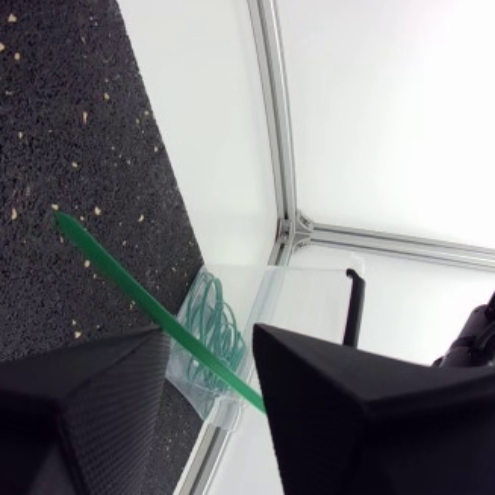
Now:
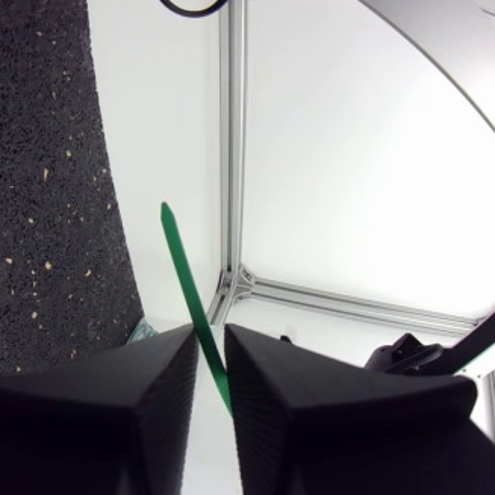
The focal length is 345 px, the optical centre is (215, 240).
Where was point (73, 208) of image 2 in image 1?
[118, 150]
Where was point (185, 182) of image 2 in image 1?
[230, 127]
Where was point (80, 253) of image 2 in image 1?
[131, 197]
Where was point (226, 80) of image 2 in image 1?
[259, 25]
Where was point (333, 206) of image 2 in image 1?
[385, 142]
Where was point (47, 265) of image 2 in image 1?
[97, 210]
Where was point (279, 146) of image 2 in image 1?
[323, 85]
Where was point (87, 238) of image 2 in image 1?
[136, 182]
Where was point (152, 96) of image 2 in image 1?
[185, 40]
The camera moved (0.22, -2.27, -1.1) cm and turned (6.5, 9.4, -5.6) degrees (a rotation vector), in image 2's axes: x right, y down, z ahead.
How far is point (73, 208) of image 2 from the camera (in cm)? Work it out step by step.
In image 1: (118, 150)
Lens distortion: too large to triangulate
Depth ≈ 23.7 cm
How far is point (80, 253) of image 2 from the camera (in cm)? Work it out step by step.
In image 1: (131, 197)
Lens distortion: too large to triangulate
Depth ≈ 25.6 cm
